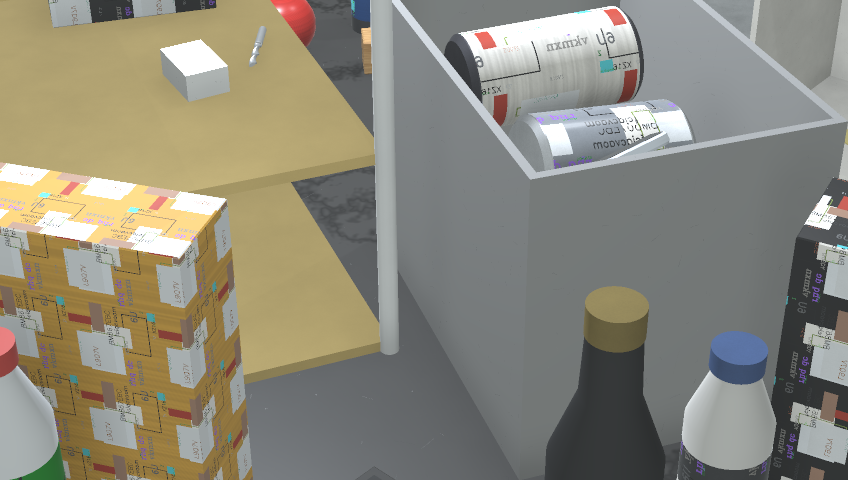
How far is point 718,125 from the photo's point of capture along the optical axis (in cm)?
102.1

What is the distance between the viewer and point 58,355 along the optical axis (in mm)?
829

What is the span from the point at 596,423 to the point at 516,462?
22.5 centimetres

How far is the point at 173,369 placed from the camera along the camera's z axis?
80.8 centimetres

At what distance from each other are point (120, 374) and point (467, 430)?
260 mm

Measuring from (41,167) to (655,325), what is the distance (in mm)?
400

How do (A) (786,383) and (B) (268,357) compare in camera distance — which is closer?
(A) (786,383)

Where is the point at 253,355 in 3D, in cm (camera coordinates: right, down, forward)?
(-11.8, 8.0, 104.3)

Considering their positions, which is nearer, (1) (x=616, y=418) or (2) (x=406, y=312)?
(1) (x=616, y=418)

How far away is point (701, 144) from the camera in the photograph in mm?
857

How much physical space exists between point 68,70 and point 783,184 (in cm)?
51.1

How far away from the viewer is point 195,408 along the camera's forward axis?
81.9 centimetres

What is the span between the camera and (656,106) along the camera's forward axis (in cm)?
99.7

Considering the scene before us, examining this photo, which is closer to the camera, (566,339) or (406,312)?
(566,339)

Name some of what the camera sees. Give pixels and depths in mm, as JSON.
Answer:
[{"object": "bottle", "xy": [729, 415], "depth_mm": 801}]

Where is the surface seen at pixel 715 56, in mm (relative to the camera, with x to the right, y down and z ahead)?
(195, -123, 1008)

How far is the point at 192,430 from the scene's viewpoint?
2.718 feet

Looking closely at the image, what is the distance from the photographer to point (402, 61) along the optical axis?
102.7cm
